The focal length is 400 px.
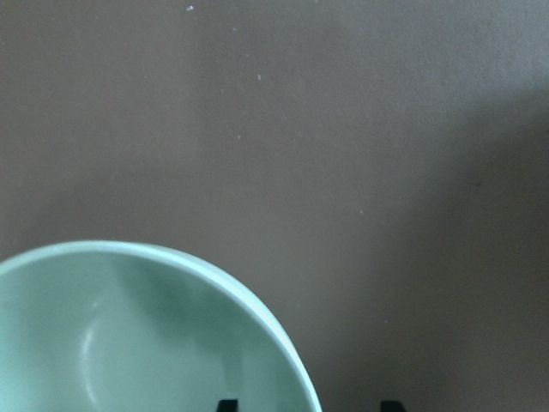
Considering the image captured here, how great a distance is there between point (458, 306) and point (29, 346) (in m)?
0.176

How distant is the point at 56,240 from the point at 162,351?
6.7cm

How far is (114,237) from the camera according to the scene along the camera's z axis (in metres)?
0.173

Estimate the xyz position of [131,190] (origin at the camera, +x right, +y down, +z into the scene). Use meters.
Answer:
(-0.062, -0.006, 0.171)

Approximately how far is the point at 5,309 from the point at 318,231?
125 mm

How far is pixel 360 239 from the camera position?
6.57 inches

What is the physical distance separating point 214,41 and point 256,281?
102mm

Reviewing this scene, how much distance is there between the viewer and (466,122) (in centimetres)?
16.0

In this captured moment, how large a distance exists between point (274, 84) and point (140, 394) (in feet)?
0.482

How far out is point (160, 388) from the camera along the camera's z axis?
6.88 inches

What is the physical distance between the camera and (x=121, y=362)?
174 millimetres

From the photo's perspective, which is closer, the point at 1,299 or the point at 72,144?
the point at 1,299

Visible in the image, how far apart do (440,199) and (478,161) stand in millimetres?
21

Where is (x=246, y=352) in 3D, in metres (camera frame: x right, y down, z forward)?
(-0.012, 0.064, 0.171)

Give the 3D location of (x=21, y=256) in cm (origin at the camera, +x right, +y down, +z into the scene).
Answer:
(-10.8, 2.2, 16.9)

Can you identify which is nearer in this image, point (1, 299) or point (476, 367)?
point (1, 299)

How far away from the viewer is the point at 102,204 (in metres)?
0.172

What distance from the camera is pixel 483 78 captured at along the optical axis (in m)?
0.159

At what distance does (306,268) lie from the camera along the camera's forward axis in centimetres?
16.9

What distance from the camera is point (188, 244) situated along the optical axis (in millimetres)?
171
